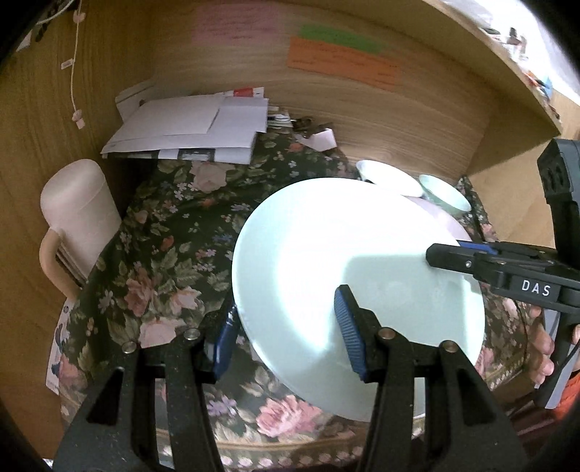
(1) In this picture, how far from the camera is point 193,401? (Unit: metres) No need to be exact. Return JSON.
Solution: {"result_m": 0.04}
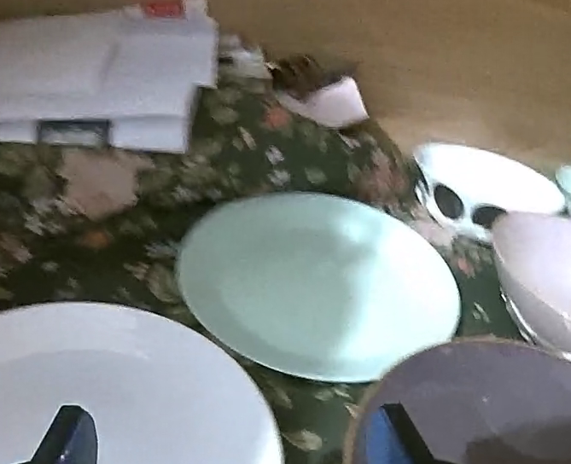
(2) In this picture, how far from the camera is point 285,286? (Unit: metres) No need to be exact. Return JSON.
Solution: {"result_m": 0.34}
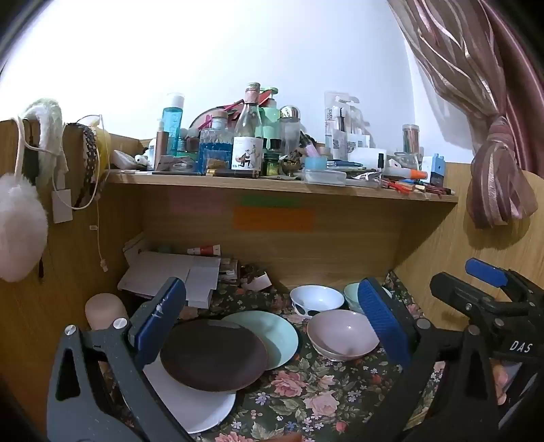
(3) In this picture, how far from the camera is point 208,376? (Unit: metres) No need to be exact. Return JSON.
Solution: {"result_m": 0.28}
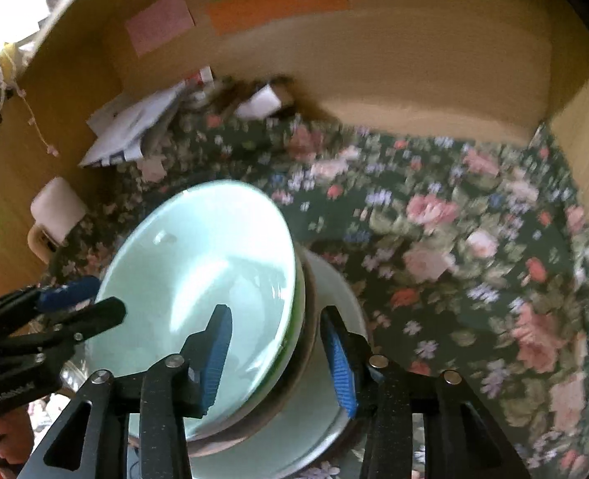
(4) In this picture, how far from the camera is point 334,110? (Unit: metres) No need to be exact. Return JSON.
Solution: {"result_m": 0.36}
